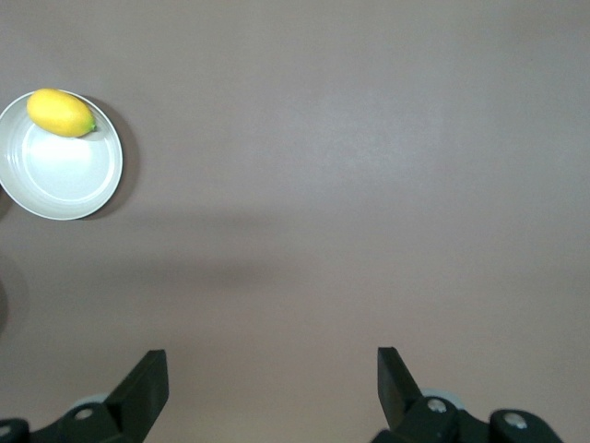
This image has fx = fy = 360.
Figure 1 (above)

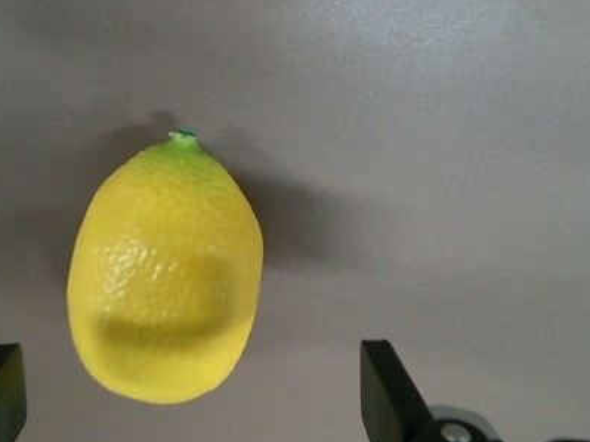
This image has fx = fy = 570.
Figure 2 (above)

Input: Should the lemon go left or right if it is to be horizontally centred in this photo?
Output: right
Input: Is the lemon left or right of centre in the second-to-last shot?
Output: left
